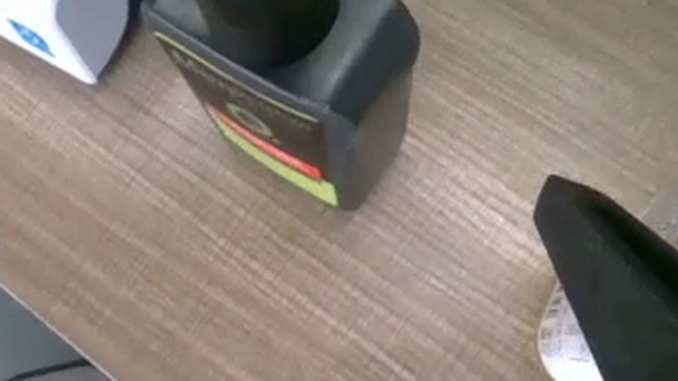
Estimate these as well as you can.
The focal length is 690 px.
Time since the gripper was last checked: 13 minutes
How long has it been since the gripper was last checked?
13 minutes
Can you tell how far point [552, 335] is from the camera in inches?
The distance from the camera to point [552, 335] comes out to 8.7 inches.
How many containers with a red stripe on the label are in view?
One
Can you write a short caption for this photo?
A black container with a colourful label stands on a wood-grain tabletop, seen from above.
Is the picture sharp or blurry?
It is rather blurry, and the writing on the label is hard to read.
